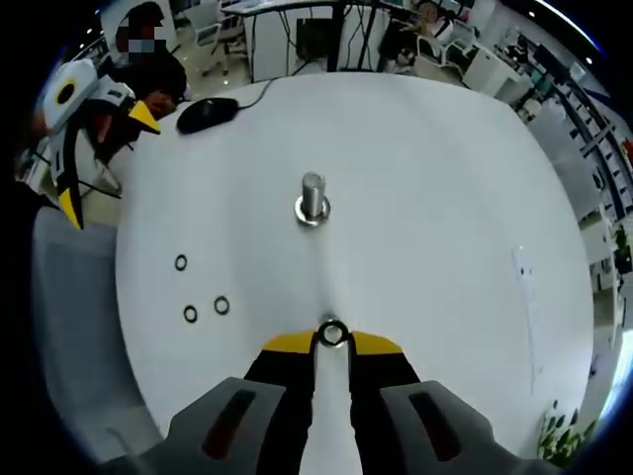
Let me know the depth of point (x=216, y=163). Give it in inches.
9.3
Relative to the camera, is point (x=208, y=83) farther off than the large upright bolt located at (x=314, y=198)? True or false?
True
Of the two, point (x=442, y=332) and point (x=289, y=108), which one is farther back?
point (x=289, y=108)
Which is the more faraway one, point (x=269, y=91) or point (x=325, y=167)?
point (x=269, y=91)
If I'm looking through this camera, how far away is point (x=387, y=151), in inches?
10.2
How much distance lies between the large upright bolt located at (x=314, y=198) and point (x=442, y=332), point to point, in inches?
7.7
